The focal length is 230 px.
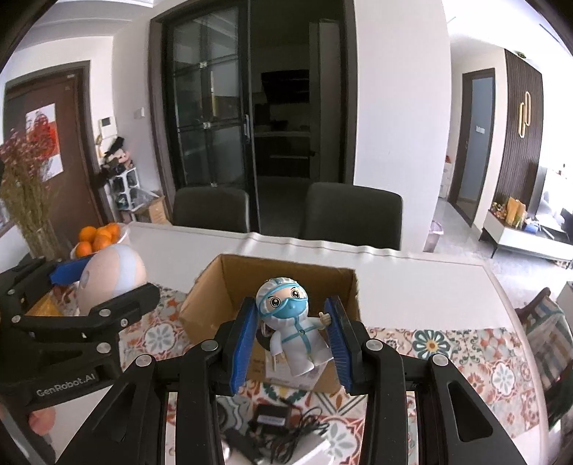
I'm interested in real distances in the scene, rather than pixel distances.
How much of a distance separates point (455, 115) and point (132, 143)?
4178mm

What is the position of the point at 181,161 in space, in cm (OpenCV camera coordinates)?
(-89.9, -62.0, 173.3)

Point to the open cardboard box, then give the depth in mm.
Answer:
[228,285], 414 mm

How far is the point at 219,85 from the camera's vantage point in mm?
1363

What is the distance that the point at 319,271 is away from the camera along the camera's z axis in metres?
0.348

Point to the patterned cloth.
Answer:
[471, 355]

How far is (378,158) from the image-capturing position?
4.175ft

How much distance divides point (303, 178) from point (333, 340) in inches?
137.09

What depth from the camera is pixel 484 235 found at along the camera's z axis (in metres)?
1.887

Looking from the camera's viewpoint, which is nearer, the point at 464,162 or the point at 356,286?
the point at 356,286

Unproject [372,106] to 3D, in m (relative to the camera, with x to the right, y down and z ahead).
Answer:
(0.500, -0.750, 1.119)

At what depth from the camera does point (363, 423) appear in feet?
0.784

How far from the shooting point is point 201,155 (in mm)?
1702

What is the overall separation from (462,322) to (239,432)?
0.507 metres

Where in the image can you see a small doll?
(292, 326)

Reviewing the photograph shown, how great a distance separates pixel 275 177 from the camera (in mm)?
3549

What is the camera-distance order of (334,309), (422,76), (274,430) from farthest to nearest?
(422,76)
(274,430)
(334,309)

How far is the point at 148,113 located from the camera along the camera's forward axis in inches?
57.25

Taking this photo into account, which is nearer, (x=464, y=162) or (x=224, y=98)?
(x=224, y=98)

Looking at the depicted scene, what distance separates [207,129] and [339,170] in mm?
1058
